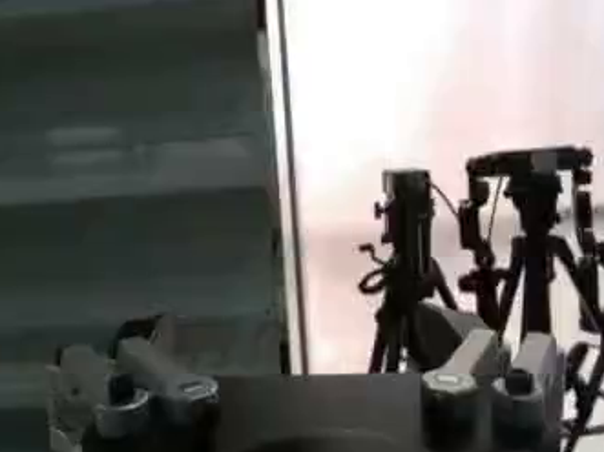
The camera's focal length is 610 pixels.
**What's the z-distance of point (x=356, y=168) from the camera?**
around 1604 millimetres

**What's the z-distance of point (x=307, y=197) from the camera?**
around 1598 millimetres

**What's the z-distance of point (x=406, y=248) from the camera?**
around 1193 millimetres

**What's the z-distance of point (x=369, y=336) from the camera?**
around 1591 millimetres

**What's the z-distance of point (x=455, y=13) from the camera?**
around 1592 millimetres

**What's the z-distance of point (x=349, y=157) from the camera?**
around 1603 millimetres

